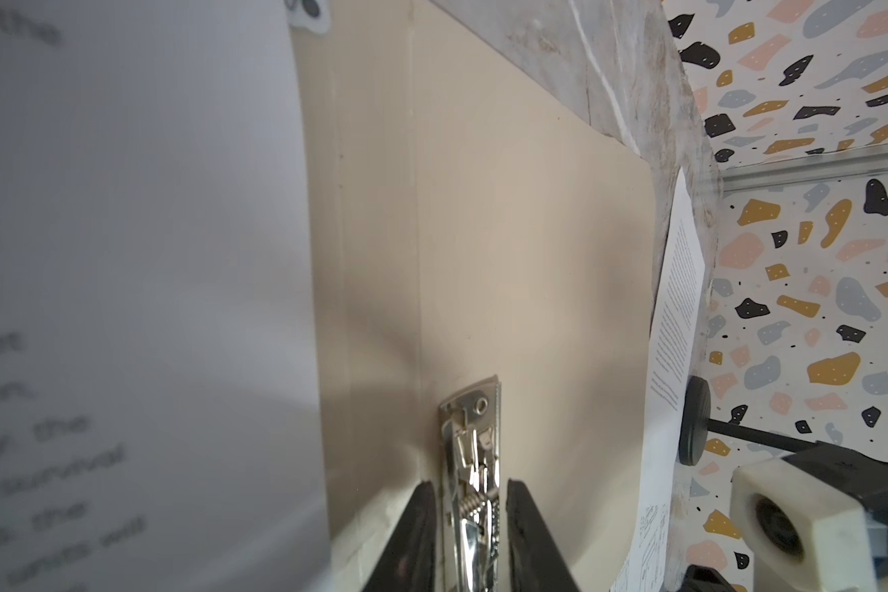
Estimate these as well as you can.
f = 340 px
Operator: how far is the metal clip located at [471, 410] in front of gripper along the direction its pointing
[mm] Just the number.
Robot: 29
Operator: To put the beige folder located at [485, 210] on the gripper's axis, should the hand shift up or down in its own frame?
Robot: up
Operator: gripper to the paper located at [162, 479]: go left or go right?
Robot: left
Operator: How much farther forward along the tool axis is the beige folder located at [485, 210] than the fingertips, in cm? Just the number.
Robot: 6.0
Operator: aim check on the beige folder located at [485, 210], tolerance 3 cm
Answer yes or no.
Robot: no
